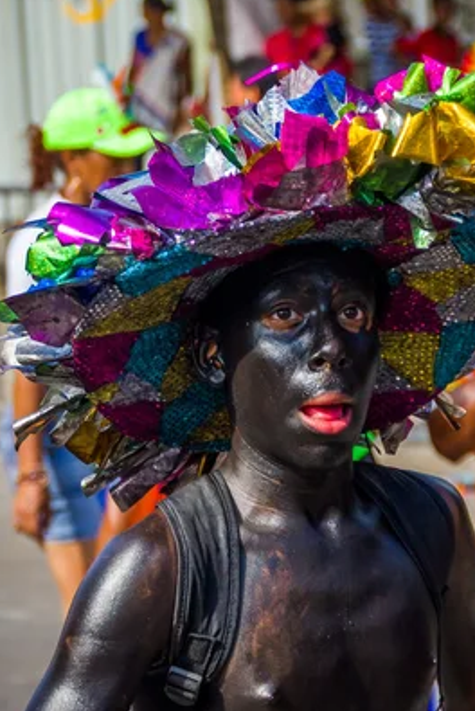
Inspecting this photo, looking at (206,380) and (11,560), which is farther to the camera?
(11,560)

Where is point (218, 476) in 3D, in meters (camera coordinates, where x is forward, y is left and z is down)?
(2.74, 0.03, 0.16)

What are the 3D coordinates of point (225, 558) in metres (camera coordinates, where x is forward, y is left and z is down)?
(2.61, 0.02, 0.26)

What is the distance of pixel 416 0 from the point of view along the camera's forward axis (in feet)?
53.6

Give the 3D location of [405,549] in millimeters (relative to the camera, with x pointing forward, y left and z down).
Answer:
(2740, -228, 263)

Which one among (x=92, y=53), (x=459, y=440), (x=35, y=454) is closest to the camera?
(x=459, y=440)

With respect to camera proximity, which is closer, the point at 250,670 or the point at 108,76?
the point at 250,670

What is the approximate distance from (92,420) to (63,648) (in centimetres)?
48

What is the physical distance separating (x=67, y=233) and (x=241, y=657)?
59cm

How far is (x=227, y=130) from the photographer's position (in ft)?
8.55

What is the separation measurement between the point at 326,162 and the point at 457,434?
1.82 metres

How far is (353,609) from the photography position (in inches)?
104

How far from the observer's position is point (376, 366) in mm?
2737

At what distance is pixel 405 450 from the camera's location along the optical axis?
10084mm

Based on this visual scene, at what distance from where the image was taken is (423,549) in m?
2.76

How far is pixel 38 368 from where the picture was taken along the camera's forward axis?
2.76 metres

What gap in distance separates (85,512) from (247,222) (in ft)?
10.9

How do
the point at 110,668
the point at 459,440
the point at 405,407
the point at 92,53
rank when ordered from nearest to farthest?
the point at 110,668, the point at 405,407, the point at 459,440, the point at 92,53

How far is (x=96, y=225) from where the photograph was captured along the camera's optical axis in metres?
2.61

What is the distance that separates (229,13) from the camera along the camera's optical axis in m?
11.4

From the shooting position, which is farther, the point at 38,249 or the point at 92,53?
the point at 92,53

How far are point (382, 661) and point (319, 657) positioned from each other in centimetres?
9

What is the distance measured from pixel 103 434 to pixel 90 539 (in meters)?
2.88
